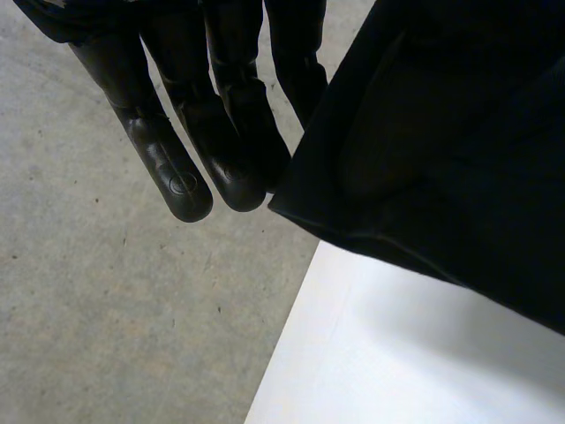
(1) What's the camera depth reading for point (64, 308)?
Solution: ~45.7 cm
(2) How far is point (60, 101) from me, looking through this camera?
Solution: ~47.4 cm
(3) What is the direct line distance between point (76, 333) and point (258, 332)?
Solution: ~24.6 cm
(4) Let me know how far beyond point (76, 333) point (284, 115) sits along the viewing direction.
Solution: ~8.7 cm
(5) From the camera's point of view, is point (496, 364) more than 24 cm away? Return a boolean.
Solution: false
(6) Work out how far point (496, 364) is from point (64, 308).
Solution: ~49.3 cm
(7) How far do you reckon point (60, 101) is from point (18, 140)?
Solution: ~7.6 cm
(8) How far off is point (258, 332) from whoever took this picture?
Solution: ~51.3 cm
